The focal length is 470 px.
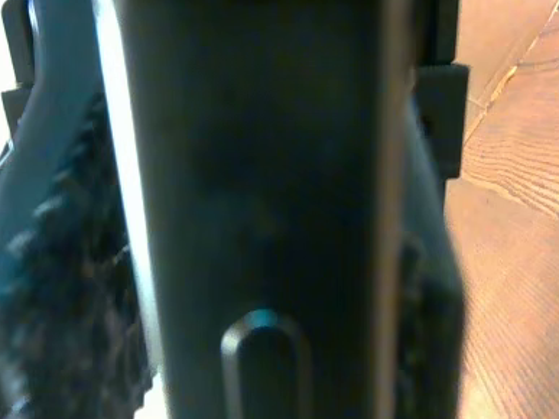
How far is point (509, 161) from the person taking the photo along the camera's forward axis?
2.180 ft

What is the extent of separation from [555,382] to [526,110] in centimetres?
45.0

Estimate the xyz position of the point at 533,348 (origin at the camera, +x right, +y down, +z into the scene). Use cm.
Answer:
(23.0, 12.6, 42.4)

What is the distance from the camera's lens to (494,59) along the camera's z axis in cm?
83.3

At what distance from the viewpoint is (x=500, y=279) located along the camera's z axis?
528 millimetres

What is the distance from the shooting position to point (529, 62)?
2.572 ft

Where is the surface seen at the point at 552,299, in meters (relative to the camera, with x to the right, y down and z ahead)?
(0.254, 0.084, 0.437)

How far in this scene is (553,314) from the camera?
0.425 m

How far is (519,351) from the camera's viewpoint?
43.9 cm

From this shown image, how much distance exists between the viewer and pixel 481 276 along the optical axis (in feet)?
1.869

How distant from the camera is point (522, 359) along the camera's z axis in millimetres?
430

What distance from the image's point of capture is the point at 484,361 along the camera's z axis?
1.564 ft

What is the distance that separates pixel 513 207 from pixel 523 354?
21.6 cm

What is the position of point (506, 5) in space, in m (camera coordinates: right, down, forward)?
(0.391, -0.353, 0.809)
